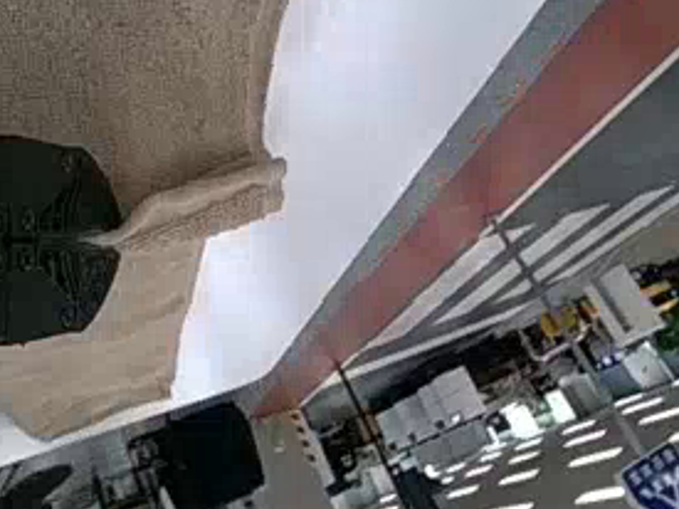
point 539,428 depth value (meters) = 11.1
est. distance the blue sign at 667,490 to point 307,124 (meters) = 3.2
farther from camera (the blue sign at 667,490 vs point 161,322) = blue sign at 667,490
true distance point 440,186 to point 554,273 (meters) = 4.3
distance from camera to point 554,273 (meters) = 6.4
